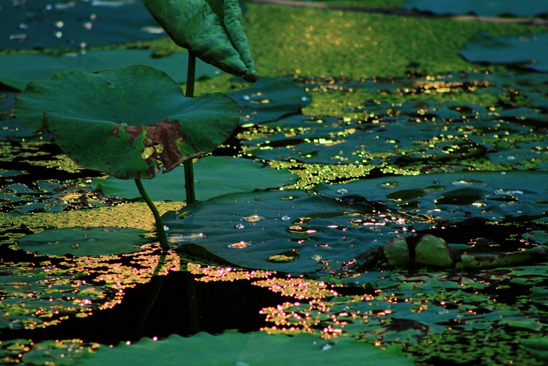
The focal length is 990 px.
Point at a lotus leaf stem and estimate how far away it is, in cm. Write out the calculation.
Pixel: (189, 162)
Endpoints: (188, 203), (191, 53)
Apparent size = √((191 − 188)² + (203 − 53)²) = 150 px
Physical size ≈ 29.0 cm
Distance from the camera = focal length × physical size ÷ apparent size = 990 × 29.0 ÷ 150 = 191.4 cm
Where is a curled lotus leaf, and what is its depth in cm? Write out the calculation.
Pixel: (127, 118)
Endpoints: (16, 108), (232, 130)
Apparent size = √((232 − 16)² + (130 − 108)²) = 217 px
Physical size ≈ 36.6 cm
Distance from the camera = focal length × physical size ÷ apparent size = 990 × 36.6 ÷ 217 = 167.0 cm
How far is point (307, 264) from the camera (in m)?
1.679
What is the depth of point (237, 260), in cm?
168.7
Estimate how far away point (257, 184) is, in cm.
211.0
